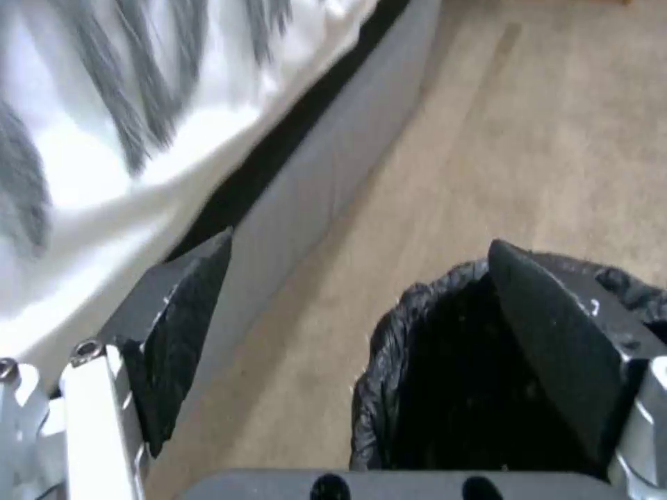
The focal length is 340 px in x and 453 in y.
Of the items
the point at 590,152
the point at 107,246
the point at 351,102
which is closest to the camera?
the point at 107,246

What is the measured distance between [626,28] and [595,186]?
0.636 m

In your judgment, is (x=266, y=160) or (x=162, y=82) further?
(x=266, y=160)

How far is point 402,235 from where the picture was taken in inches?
26.36

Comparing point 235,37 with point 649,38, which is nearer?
point 235,37

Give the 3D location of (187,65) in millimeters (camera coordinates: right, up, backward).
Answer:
(-101, 97, -237)

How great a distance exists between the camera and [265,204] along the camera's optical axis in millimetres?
455

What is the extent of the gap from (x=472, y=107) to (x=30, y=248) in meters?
0.928

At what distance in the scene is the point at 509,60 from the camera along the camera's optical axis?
993 mm

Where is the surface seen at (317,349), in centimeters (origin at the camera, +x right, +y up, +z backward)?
(-2.4, -12.1, -55.1)

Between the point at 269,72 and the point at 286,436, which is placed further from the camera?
the point at 286,436

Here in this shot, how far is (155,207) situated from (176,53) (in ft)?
0.261

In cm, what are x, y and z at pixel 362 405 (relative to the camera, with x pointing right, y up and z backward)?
(2.0, -7.6, -22.0)

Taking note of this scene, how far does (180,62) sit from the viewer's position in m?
0.232

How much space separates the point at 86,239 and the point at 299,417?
0.364m

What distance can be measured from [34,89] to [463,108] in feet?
2.938

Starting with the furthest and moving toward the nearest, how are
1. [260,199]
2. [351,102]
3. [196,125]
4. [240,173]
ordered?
[351,102] → [260,199] → [240,173] → [196,125]

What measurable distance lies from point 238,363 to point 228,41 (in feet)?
1.274

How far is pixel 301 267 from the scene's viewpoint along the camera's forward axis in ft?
2.100

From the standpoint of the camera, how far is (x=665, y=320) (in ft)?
0.766

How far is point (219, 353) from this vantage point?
496 millimetres

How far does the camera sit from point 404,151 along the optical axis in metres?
0.811

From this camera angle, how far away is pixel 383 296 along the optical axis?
1.957 feet
